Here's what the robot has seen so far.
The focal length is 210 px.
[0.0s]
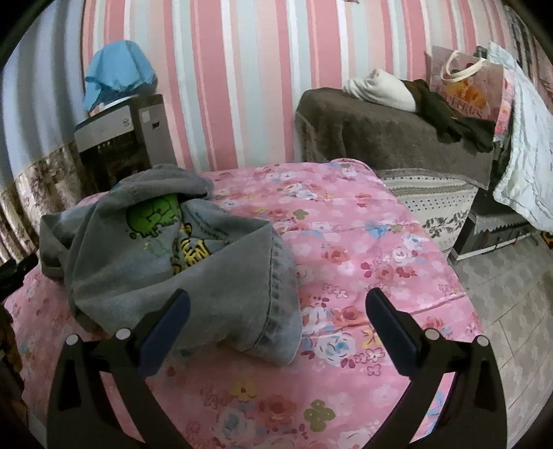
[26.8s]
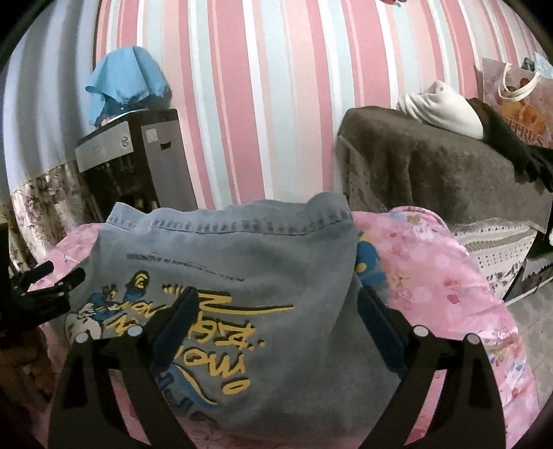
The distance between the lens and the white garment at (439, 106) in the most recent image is three hundred sixty-six millimetres.
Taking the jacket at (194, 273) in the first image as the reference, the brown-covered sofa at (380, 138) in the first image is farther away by three hundred twenty-four millimetres.
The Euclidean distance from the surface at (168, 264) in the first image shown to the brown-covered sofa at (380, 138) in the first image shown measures five hundred seventy-one millimetres.
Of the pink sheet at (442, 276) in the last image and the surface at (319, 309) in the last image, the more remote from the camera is the pink sheet at (442, 276) in the last image.
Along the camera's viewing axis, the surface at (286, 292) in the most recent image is one hundred eighty-six millimetres out.
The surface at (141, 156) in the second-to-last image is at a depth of six hundred eighty-three millimetres.
